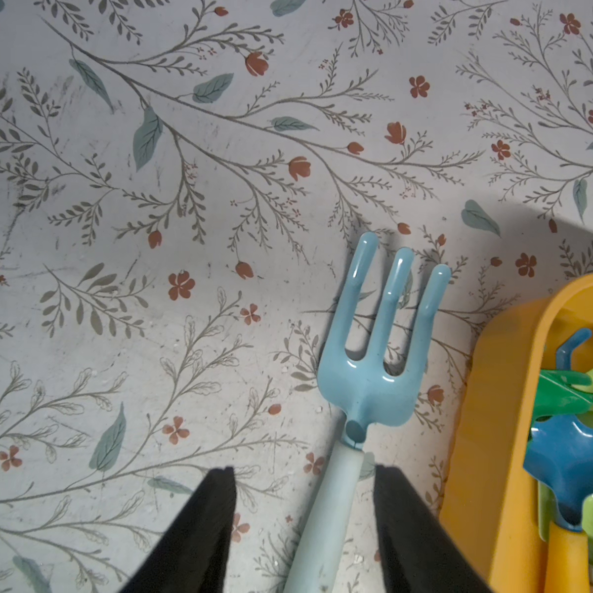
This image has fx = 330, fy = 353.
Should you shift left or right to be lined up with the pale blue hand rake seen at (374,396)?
right

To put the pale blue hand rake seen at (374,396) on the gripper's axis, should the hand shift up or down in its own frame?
down

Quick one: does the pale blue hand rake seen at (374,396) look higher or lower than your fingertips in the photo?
higher

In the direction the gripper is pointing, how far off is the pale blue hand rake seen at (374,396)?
9 cm

